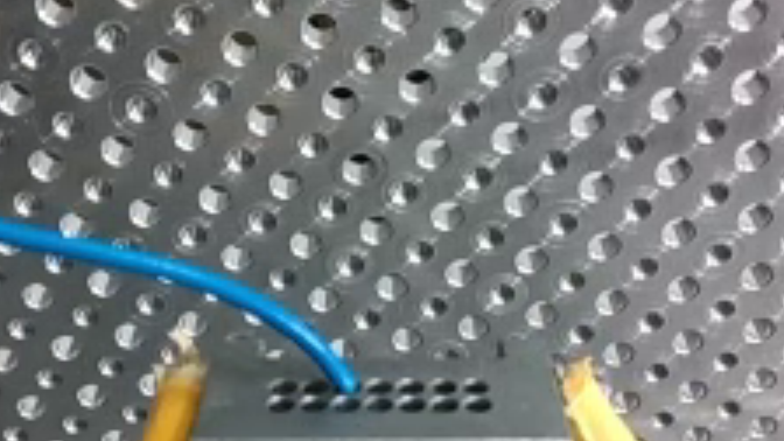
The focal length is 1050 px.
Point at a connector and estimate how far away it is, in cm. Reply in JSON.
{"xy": [383, 418], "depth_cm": 11.6}
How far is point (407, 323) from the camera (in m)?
0.309
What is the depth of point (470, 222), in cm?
28.8
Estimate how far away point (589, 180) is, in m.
0.282
